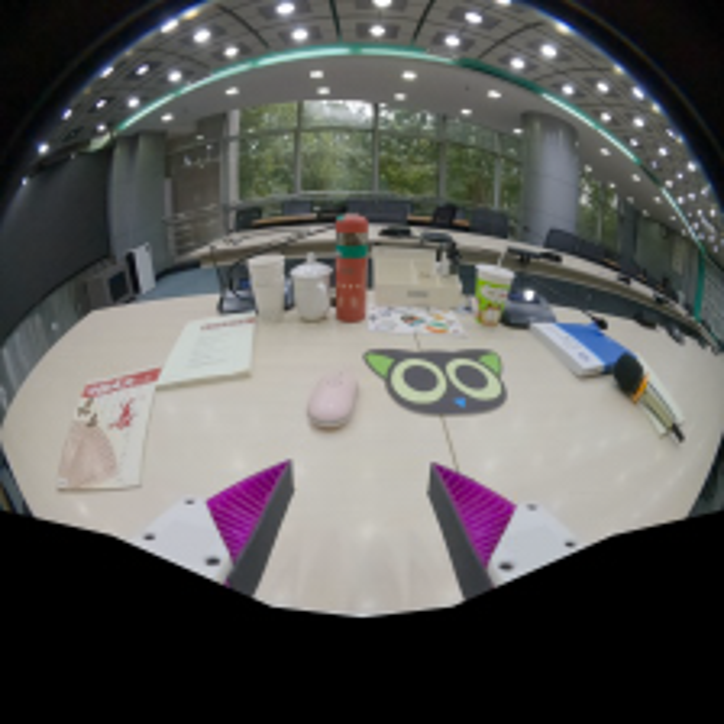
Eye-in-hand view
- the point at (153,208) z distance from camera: 334.7 centimetres
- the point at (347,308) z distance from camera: 58.5 centimetres
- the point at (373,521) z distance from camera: 24.2 centimetres
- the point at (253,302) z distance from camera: 64.9 centimetres
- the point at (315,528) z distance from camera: 23.3 centimetres
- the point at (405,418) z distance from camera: 36.6 centimetres
